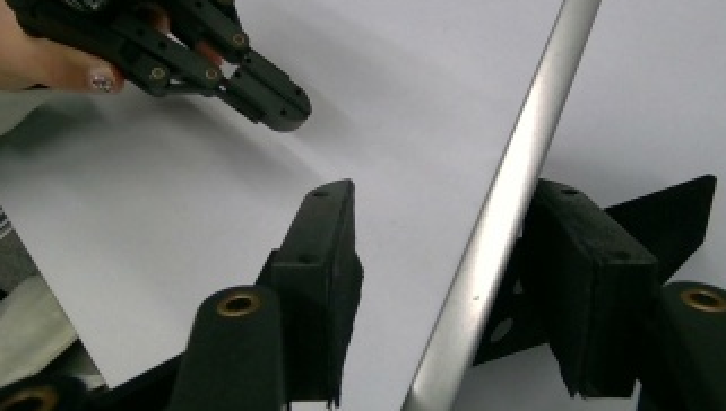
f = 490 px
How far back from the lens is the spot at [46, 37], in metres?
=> Approx. 0.214 metres
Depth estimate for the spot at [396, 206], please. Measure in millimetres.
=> Approx. 251 millimetres
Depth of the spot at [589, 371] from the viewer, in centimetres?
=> Approx. 7.2 centimetres
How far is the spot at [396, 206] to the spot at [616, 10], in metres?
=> Approx. 0.169 metres
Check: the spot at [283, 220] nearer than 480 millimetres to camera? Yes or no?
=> Yes
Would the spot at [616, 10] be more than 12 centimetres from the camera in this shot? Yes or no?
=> Yes
